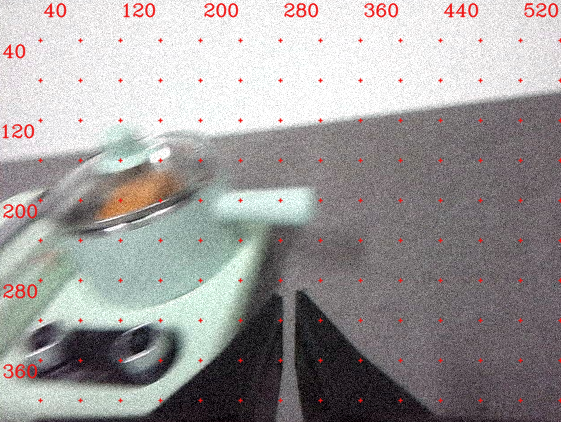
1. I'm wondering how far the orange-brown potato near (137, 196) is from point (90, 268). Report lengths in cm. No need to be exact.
7 centimetres
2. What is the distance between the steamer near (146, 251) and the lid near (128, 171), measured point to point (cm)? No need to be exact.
7 centimetres
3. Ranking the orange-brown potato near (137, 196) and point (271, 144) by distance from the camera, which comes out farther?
point (271, 144)
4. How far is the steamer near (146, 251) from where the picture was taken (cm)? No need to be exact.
32 centimetres
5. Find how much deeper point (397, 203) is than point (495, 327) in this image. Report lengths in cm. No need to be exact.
17 centimetres
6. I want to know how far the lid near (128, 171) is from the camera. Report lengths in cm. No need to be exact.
35 centimetres
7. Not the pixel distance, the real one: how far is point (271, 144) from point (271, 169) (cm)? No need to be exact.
9 centimetres
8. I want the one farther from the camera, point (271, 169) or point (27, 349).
point (271, 169)
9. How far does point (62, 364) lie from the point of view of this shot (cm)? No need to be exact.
31 centimetres
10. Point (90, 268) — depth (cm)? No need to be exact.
34 centimetres
